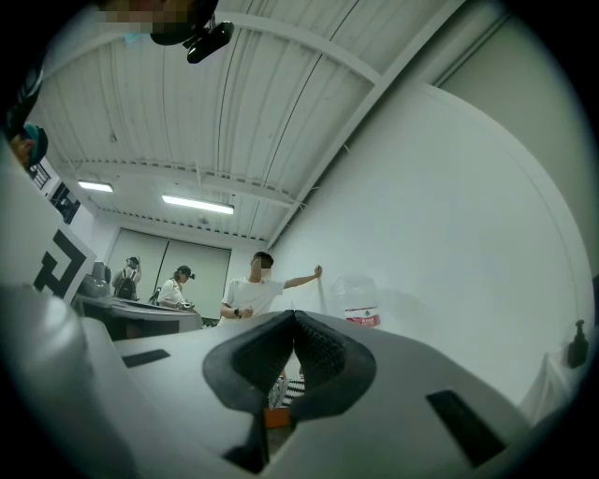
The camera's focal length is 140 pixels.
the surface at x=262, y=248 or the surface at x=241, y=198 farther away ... The surface at x=262, y=248.
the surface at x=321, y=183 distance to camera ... 1.88 m.
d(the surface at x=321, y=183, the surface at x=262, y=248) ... 2.42 m.
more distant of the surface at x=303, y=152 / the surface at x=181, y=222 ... The surface at x=181, y=222.
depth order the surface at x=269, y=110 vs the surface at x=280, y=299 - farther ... The surface at x=280, y=299.
